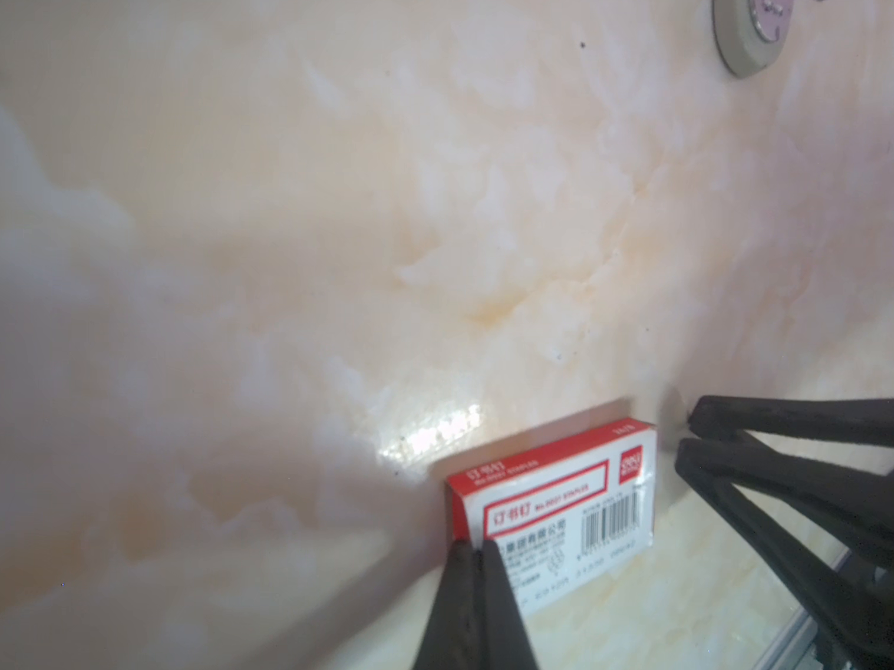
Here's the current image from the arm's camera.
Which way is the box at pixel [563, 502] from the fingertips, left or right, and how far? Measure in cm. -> Right 2.5 cm
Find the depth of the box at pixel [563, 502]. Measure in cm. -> 10.4 cm
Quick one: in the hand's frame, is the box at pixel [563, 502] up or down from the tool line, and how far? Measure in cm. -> Up 0.4 cm
